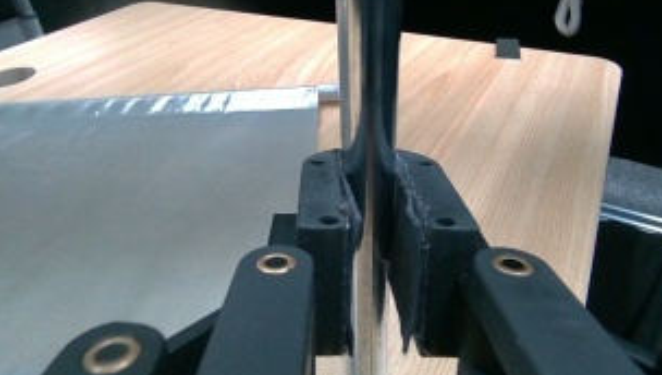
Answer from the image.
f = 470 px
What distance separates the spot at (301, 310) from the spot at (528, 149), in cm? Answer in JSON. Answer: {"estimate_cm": 28.0}
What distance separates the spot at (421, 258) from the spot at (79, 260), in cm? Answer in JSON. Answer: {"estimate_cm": 22.0}
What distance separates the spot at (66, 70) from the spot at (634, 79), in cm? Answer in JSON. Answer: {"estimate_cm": 100.3}
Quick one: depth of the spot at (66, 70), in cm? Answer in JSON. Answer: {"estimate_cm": 45.3}
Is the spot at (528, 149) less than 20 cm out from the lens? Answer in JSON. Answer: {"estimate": false}
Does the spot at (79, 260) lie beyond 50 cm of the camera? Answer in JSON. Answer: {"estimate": false}
